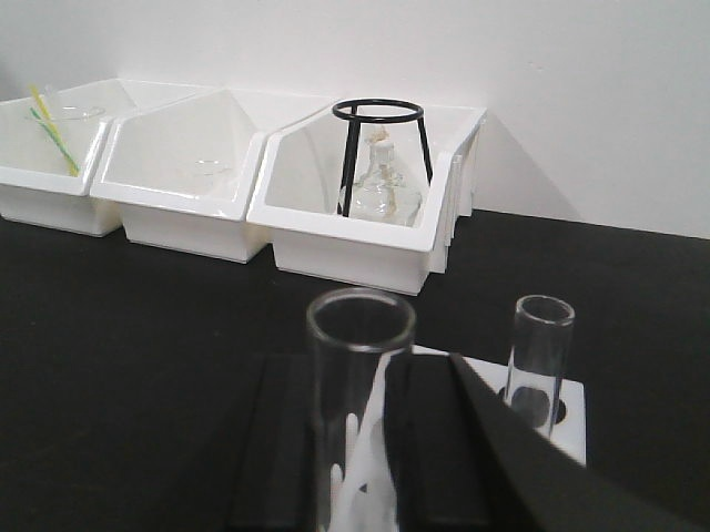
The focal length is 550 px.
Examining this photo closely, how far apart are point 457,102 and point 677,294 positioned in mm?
276

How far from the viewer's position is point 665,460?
0.975ft

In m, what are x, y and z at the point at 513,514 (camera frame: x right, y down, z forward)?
(0.019, 0.032, 0.066)

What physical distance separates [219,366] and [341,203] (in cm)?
20.9

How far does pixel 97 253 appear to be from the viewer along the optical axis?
507 millimetres

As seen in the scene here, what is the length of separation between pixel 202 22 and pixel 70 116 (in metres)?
0.184

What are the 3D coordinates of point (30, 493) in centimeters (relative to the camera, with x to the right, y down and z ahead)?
(-15.8, 12.0, 27.0)

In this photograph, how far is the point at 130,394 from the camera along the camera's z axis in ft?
1.101

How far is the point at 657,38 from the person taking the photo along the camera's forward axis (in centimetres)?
49.6

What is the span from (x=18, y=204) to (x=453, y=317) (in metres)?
0.447

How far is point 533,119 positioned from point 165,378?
42.4cm

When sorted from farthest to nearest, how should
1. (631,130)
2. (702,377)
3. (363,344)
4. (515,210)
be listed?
(515,210) > (631,130) > (702,377) > (363,344)

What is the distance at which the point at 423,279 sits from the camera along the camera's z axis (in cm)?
44.8

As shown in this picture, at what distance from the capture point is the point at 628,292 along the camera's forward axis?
1.495ft

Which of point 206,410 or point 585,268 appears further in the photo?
point 585,268

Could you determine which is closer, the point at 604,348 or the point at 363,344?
the point at 363,344

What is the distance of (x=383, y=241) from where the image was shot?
1.325ft

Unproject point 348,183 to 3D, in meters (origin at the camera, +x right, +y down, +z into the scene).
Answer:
(-0.004, -0.056, 0.471)

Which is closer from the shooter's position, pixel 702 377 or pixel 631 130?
pixel 702 377

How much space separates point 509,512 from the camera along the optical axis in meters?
0.067

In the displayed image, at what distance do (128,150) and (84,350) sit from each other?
0.214 metres

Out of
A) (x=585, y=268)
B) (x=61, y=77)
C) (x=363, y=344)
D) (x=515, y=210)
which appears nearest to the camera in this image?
(x=363, y=344)

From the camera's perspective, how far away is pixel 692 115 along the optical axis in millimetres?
511
